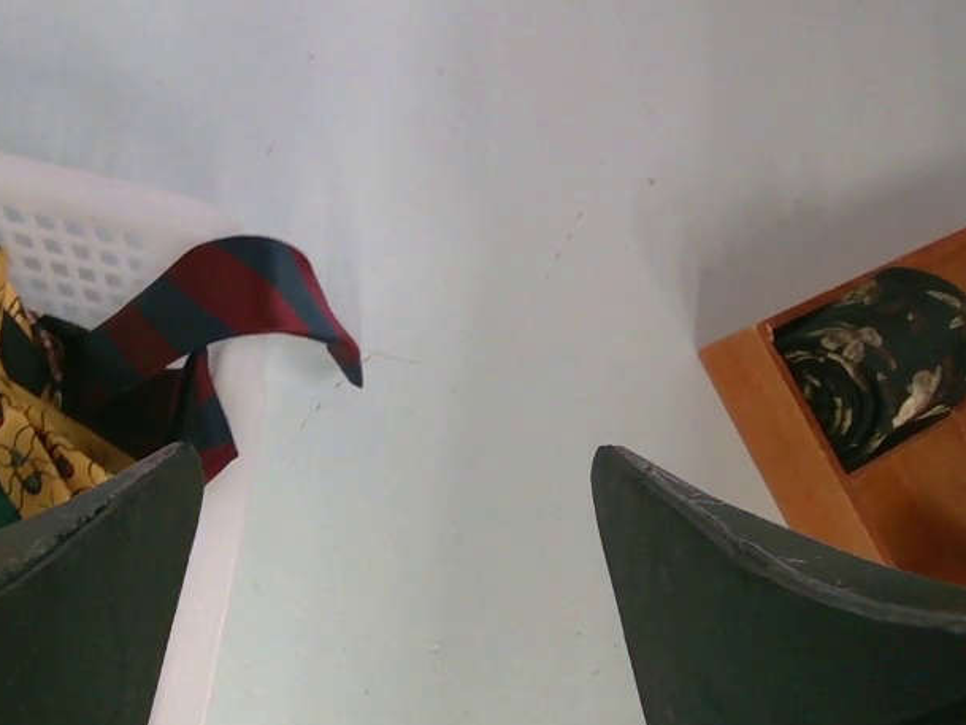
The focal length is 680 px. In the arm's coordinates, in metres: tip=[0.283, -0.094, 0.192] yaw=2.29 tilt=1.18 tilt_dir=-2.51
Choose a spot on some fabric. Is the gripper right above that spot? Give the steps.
Fabric: pixel (879, 352)
Spot straight below the gripper: (313, 528)
Error right in the picture: about 0.246 m
Error up in the picture: about 0.074 m
Picture right, in the arm's axes = (cos(yaw), sin(yaw)) = (cos(2.29), sin(2.29)) = (-0.659, 0.752)
Picture up, in the arm's axes = (-sin(yaw), cos(yaw)) = (-0.752, -0.659)
Move = error right * picture right + error up * picture up = 0.246 * (-0.659, 0.752) + 0.074 * (-0.752, -0.659) = (-0.218, 0.136) m
Target = tip + move = (0.283, -0.094) + (-0.218, 0.136) = (0.065, 0.042) m
Distance to move = sqrt((-0.218)^2 + 0.136^2) = 0.257 m
Lined up (within 0.02 m)? 0.257 >= 0.02, so no
